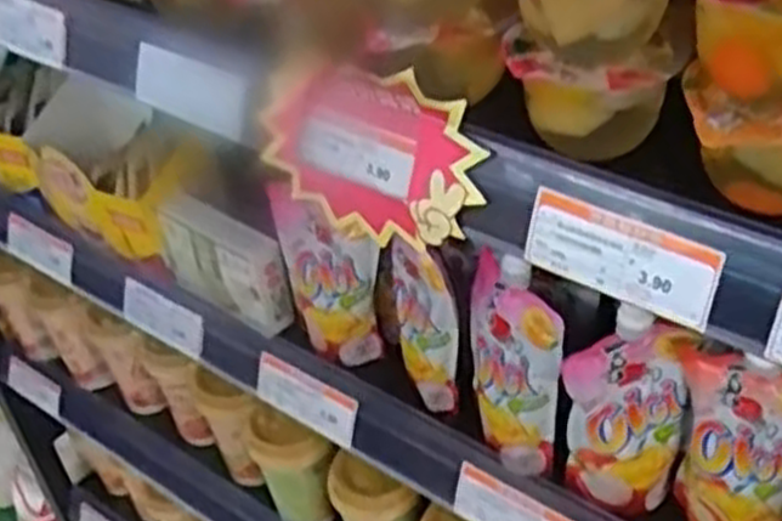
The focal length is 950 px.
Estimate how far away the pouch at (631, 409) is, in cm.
55.9
